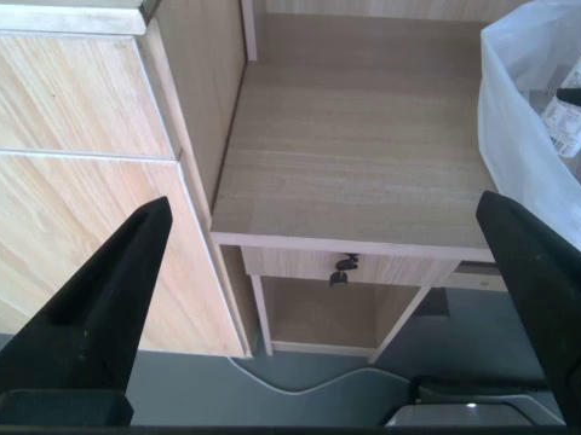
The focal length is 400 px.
Relative to the camera, the spot at pixel (404, 307) sits at a depth of 0.696 m.
The distance from the camera to the spot at pixel (249, 175) is 0.491 m.
The spot at pixel (236, 137) appears at a camera distance of 0.525 m.
The spot at pixel (85, 225) has a depth from the camera of 0.471 m.
The actual distance between the spot at pixel (236, 137) and the spot at pixel (249, 175) is close to 0.067 m.
Straight-line distance, the spot at pixel (276, 102) to the spot at pixel (448, 349): 0.823 m.
